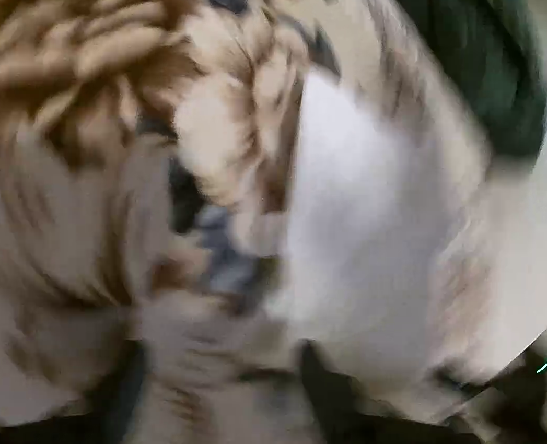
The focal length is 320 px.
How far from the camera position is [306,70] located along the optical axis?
0.223m

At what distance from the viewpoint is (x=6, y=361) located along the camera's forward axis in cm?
7.9

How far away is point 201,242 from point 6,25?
0.143 metres

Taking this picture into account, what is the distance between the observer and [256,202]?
176 mm

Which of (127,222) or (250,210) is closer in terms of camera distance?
(127,222)

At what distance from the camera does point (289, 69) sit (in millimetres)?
209

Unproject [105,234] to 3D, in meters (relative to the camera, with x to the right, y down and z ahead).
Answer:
(-0.067, 0.004, 0.115)

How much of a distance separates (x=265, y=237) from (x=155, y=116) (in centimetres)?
8.8

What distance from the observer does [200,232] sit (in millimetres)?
149

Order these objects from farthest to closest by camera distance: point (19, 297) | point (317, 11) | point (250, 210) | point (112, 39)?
point (317, 11), point (250, 210), point (112, 39), point (19, 297)

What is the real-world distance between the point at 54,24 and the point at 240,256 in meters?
0.150

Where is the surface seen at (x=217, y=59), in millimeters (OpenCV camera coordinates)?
(-28, -93, 164)

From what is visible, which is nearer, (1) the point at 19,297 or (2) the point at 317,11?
(1) the point at 19,297

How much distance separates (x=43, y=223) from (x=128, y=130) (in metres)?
0.054

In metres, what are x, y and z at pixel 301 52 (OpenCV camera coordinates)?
(0.026, -0.131, 0.222)

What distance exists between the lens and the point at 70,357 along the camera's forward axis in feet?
0.321

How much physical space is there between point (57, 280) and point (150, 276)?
0.041 m

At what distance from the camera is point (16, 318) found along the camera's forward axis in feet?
0.279

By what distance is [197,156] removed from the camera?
150 mm

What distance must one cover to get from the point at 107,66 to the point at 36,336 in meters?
0.121

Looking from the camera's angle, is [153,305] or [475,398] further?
[475,398]

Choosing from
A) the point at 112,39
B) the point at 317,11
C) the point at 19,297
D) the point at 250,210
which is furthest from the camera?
the point at 317,11

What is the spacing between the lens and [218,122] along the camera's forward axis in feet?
0.527
